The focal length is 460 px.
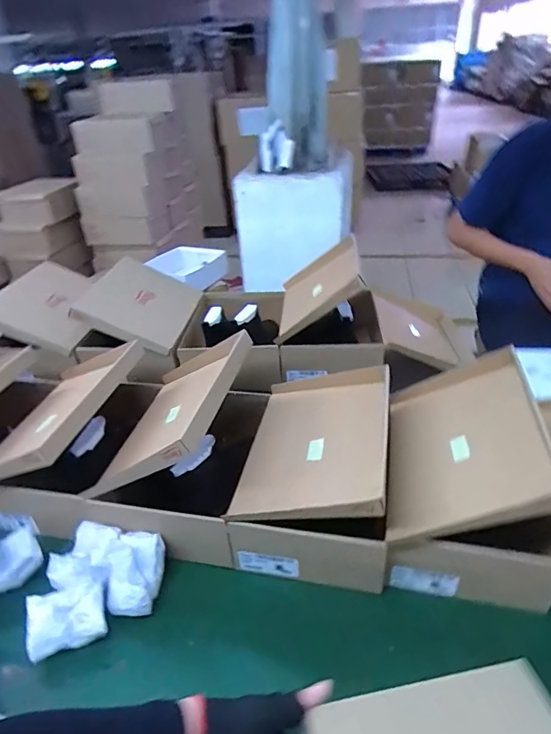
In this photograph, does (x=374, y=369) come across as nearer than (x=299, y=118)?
Yes

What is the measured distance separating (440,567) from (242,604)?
32.1 centimetres

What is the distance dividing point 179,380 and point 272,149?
124.5cm

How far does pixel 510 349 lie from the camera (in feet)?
2.784

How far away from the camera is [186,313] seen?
141.3cm

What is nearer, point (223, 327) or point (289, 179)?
point (223, 327)

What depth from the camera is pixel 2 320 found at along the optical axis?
1.195 meters

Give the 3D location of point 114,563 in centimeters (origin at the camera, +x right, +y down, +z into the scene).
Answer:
(-25.8, 31.5, 74.4)

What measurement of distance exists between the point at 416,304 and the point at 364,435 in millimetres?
768

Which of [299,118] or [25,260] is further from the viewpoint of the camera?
[25,260]

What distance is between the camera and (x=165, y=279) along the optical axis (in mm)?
1371

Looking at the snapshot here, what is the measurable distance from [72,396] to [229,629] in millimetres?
604

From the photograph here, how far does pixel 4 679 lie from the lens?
673mm

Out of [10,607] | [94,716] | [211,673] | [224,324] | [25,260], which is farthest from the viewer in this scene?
[25,260]

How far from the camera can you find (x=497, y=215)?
141.1 cm

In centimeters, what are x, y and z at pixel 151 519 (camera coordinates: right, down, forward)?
(-20.8, 25.7, 77.9)

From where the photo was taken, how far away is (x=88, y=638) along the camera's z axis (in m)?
0.713

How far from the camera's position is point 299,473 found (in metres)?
0.775

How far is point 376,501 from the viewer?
2.092 ft

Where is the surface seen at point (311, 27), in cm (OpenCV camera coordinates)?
(13.3, -126.0, 172.3)

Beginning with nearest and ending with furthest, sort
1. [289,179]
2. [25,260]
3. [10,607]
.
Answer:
[10,607] < [289,179] < [25,260]

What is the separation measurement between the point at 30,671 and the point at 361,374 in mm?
732

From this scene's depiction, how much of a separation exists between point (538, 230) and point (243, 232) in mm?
1031
